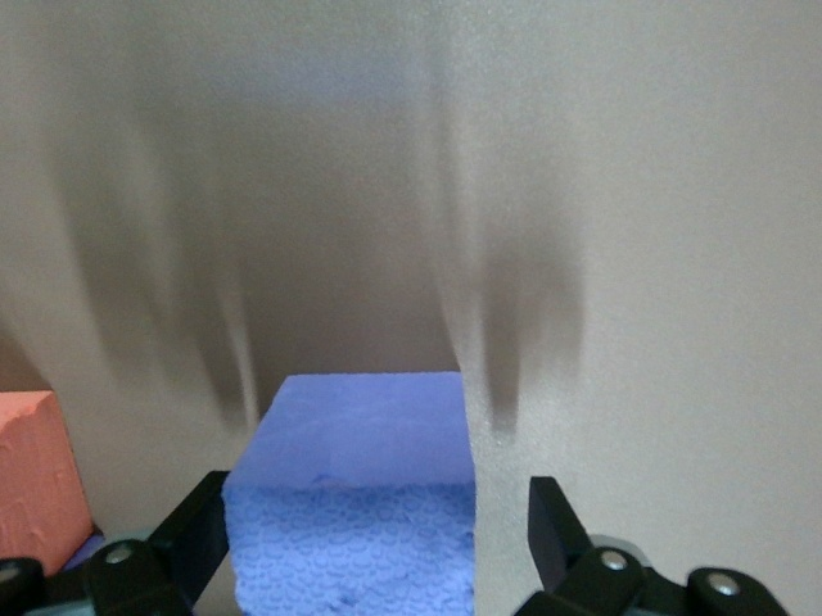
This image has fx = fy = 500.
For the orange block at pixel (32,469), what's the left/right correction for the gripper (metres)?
Roughly 0.115 metres left.
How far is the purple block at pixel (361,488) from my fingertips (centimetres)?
It's 6.2 centimetres.
